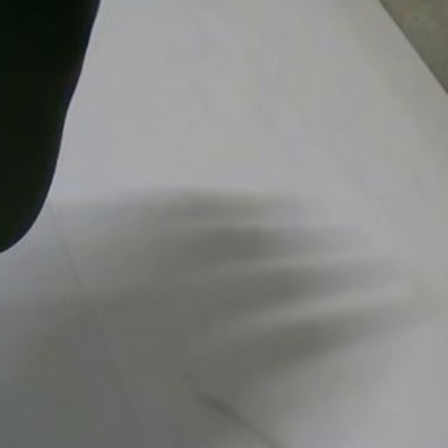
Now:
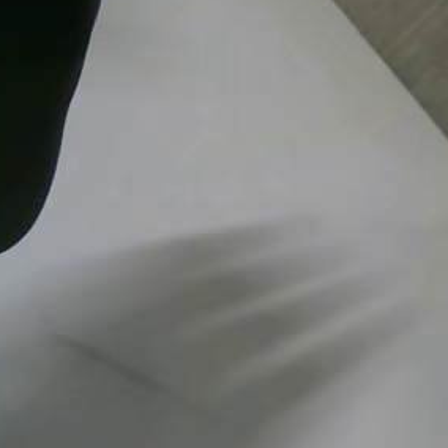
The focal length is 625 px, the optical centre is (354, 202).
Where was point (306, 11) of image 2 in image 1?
[398, 67]
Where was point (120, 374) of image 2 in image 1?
[257, 440]
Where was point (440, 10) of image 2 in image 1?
out of view
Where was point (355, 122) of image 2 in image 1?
[447, 182]
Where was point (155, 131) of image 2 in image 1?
[278, 183]
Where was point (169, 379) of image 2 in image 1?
out of view
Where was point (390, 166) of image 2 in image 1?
out of view
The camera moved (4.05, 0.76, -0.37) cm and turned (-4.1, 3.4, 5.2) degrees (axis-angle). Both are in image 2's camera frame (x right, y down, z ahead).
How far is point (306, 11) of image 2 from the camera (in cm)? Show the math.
Match in image 1: (398, 67)
Lens distortion: small
With the camera's turn undone = (398, 67) rotated by (4.1, -3.4, -5.2) degrees = (347, 18)
Disparity in x = 347 - 306 = 41 px
Pixels from centre = 347 - 354 = -7 px
Depth = (focal length * move right - pixels from centre * move ahead) / disparity = (625 * 4.05 - (-7) * (-0.37)) / 41 = (2531.25 - 2.59) / 41 = 2528.66 / 41 = 61.7 cm
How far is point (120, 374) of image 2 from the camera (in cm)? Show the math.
Match in image 1: (257, 440)
Lens distortion: small
With the camera's turn undone = (257, 440) rotated by (4.1, -3.4, -5.2) degrees = (241, 401)
Disparity in x = 241 - 120 = 121 px
Pixels from centre = 241 - 354 = -113 px
Depth = (focal length * move right - pixels from centre * move ahead) / disparity = (625 * 4.05 - (-113) * (-0.37)) / 121 = (2531.25 - 41.81) / 121 = 2489.44 / 121 = 20.6 cm
